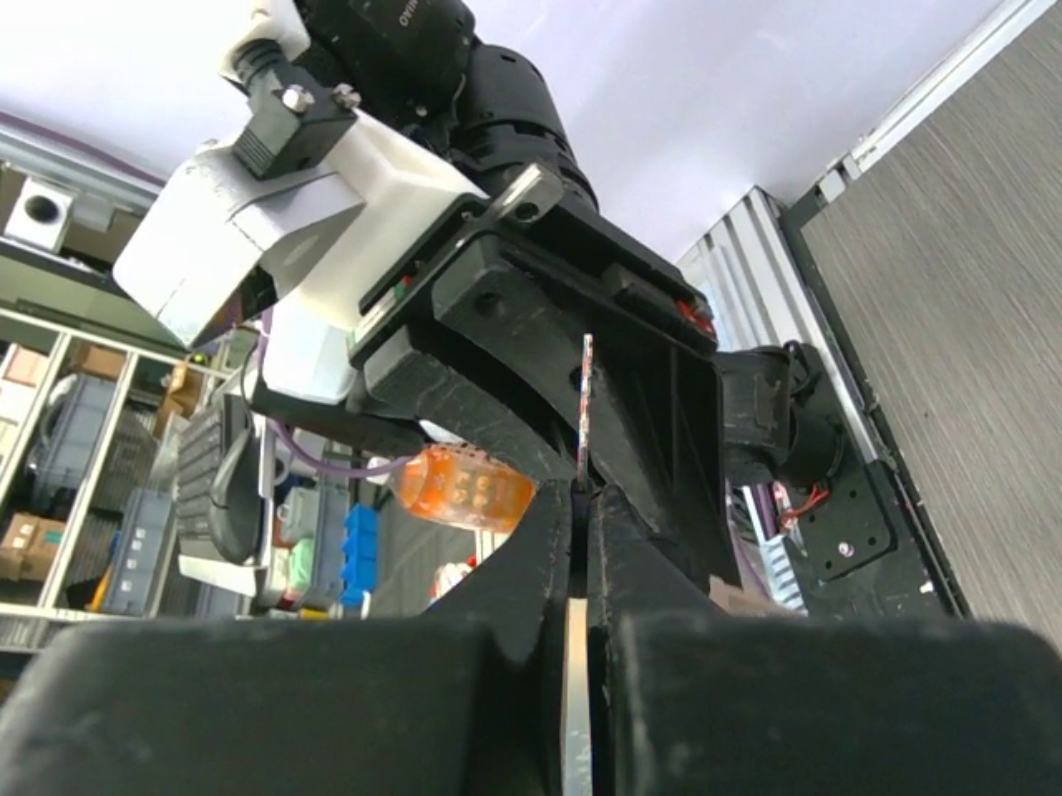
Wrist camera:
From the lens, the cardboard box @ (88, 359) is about three hundred seventy-four centimetres away.
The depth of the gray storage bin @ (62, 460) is three hundred thirty-two centimetres.
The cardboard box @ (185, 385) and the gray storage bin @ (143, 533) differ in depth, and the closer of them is the gray storage bin.
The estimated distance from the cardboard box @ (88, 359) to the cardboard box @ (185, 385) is forty-seven centimetres.
